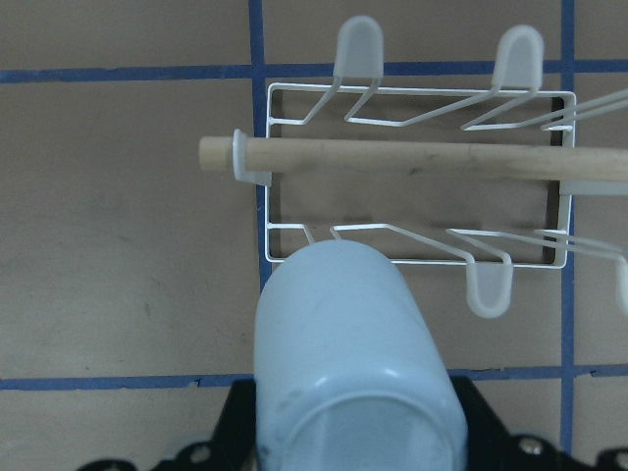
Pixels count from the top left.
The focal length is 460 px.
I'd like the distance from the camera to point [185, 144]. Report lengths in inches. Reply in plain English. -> Along the camera's viewing axis, point [185, 144] is 14 inches out.
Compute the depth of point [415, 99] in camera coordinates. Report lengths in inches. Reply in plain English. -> Point [415, 99] has a depth from the camera of 14 inches.
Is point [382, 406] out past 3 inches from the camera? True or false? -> true
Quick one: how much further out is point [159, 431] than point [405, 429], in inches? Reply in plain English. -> Measured from the camera, point [159, 431] sits behind point [405, 429] by 9 inches.
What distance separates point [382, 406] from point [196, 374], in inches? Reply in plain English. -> Straight-line distance, point [382, 406] to point [196, 374]: 11 inches.
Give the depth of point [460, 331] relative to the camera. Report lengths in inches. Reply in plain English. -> Point [460, 331] sits 14 inches from the camera.
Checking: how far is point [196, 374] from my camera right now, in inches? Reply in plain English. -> The distance from the camera to point [196, 374] is 14 inches.
